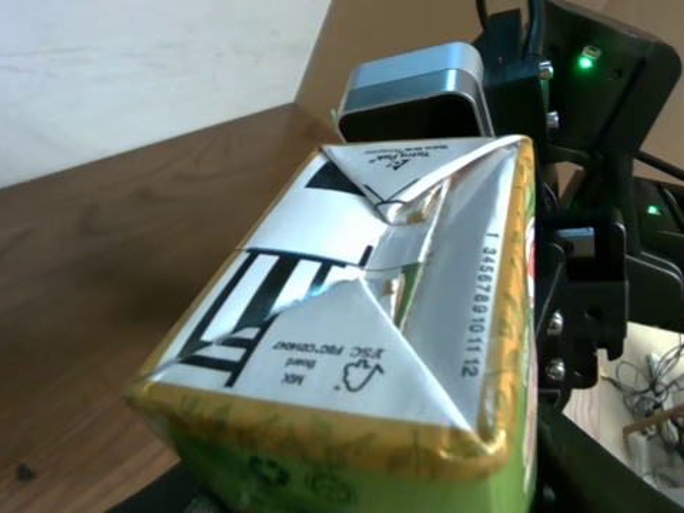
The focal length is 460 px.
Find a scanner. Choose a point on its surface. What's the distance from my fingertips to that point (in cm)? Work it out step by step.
Where the fingertips would meet: at (393, 421), depth ≈ 9.5 cm
Scanner: at (409, 93), depth ≈ 12.6 cm
Forward = object depth − fingertip depth = 12.6 − 9.5 = 3.1 cm
Right of the fingertips ≈ 0.4 cm
Down from the fingertips ≈ -7.8 cm
Distance = √(forward² + right² + down²) = √(3.1² + 0.4² + (-7.8)²) = 8.4 cm
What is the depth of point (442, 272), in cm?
6.1
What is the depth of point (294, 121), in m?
0.951
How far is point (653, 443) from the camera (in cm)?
204.0
